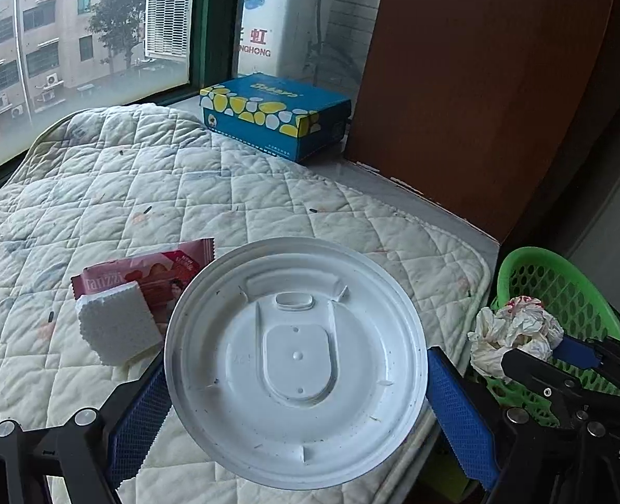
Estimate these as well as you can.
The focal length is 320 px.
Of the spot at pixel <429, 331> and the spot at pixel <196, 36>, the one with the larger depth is the spot at pixel <196, 36>.
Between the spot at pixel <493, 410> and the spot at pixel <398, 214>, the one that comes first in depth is the spot at pixel <493, 410>.
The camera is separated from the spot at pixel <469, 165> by 408 millimeters.
